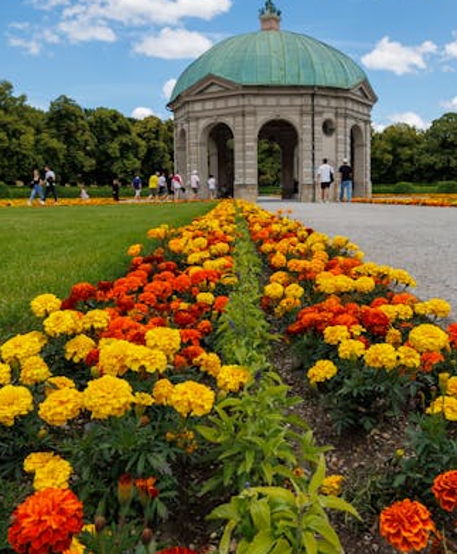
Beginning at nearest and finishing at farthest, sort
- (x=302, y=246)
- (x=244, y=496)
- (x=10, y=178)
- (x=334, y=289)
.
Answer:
1. (x=244, y=496)
2. (x=334, y=289)
3. (x=302, y=246)
4. (x=10, y=178)

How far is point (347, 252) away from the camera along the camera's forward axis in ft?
20.7

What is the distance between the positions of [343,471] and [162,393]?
91cm

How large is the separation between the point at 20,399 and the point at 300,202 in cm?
2668

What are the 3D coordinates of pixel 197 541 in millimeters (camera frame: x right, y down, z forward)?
(-108, 982, 1988)

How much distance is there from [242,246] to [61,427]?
134 inches

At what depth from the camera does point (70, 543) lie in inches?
55.3

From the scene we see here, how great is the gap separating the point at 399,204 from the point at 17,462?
72.9 ft

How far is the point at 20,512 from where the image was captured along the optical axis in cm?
140

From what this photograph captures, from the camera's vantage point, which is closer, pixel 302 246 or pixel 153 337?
pixel 153 337

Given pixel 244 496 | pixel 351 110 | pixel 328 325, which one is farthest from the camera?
pixel 351 110

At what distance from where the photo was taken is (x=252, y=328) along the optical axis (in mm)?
3147

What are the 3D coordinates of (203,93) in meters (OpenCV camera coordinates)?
(-1.61, -11.68, 31.09)

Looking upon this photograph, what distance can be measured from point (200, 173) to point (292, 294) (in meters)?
29.2

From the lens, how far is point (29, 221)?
12.1 meters

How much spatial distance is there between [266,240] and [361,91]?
2968 cm

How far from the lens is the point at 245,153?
30.4m

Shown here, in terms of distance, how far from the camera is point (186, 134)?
3317cm

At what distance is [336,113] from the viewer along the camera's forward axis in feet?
99.5

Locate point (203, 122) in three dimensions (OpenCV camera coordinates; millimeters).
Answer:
(-1621, -10007, 31634)

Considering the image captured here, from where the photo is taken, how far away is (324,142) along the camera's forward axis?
30440 mm

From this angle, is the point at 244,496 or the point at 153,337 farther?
the point at 153,337

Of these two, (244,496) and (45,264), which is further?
(45,264)
